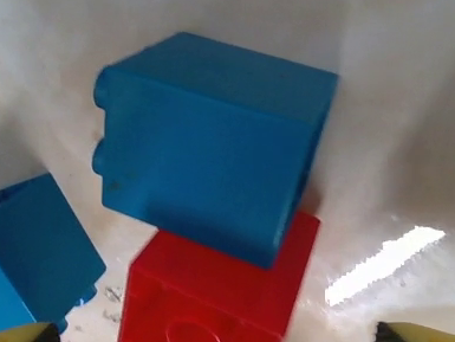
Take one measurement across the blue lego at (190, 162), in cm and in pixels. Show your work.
Real span ≈ 4.2 cm
Opposite edges: (169, 230), (228, 45)
Apparent span = √((228 − 169)² + (230 − 45)²) = 194 px
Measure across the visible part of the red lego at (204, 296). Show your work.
Real span ≈ 3.1 cm
Opposite edges: (129, 272), (287, 323)
Apparent span = √((287 − 129)² + (323 − 272)²) = 166 px
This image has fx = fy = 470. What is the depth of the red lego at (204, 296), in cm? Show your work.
Depth = focal length × real span ÷ apparent span = 470 × 3.1 ÷ 166 = 8.8 cm
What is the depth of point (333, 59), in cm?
9.9
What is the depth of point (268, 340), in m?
0.084
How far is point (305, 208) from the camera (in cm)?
11.8
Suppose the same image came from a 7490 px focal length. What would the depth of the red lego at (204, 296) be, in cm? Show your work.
Depth = focal length × real span ÷ apparent span = 7490 × 3.1 ÷ 166 = 139.9 cm
